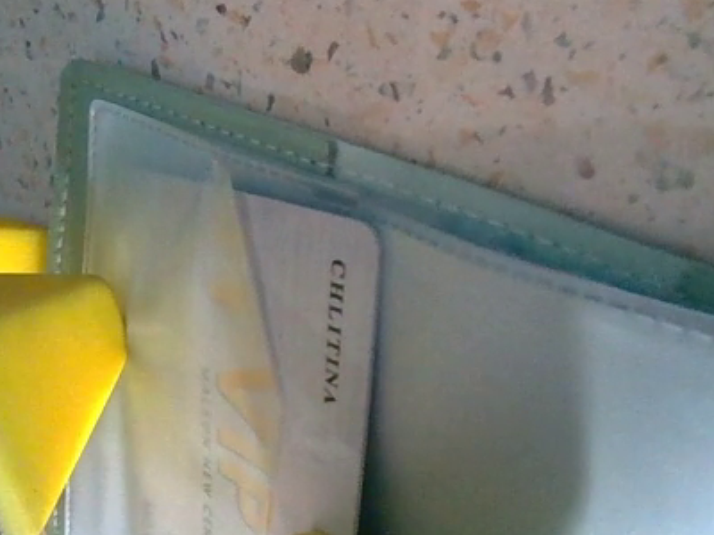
Quick one: depth of the pale card near column 298, row 400? No need to be exact.
=> roughly 92 mm
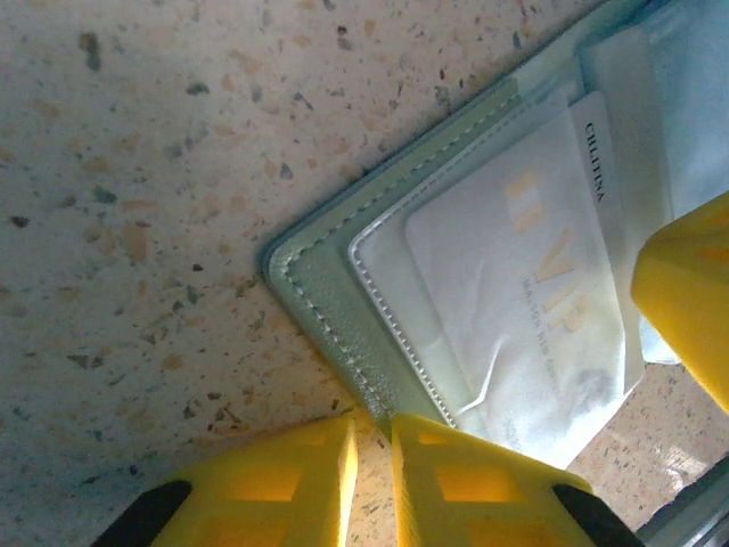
Quick one: depth of the wallet near column 325, row 286? No need to be exact.
=> roughly 79 mm
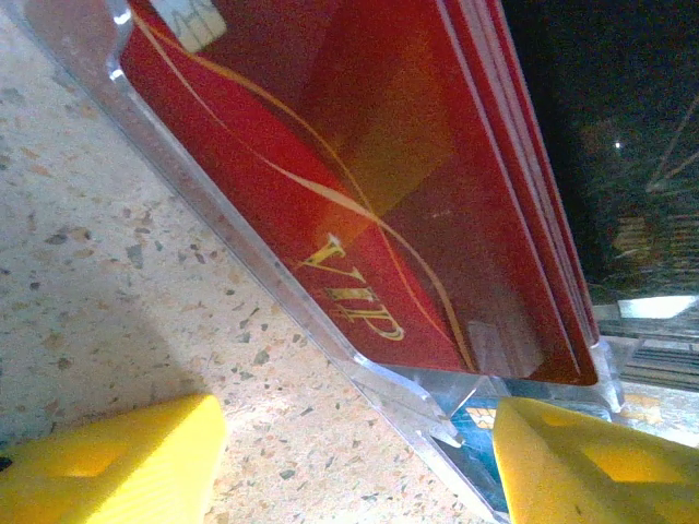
Quick one: depth of the spot at column 70, row 292? No need to be exact.
=> roughly 73 mm
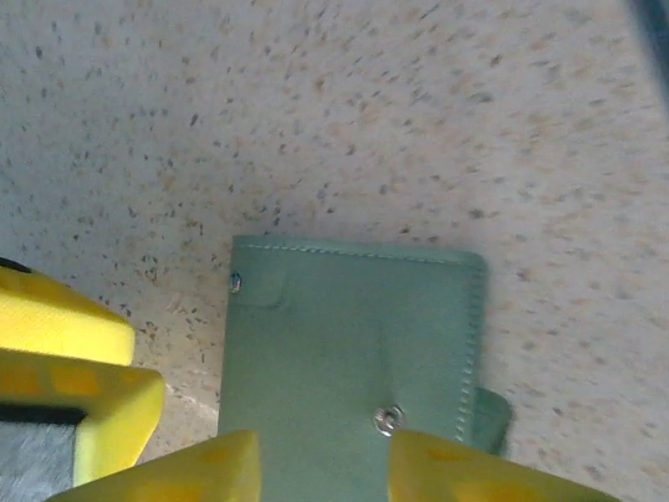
Quick one: depth of the card holder near column 346, row 355? No need to be exact.
=> roughly 156 mm
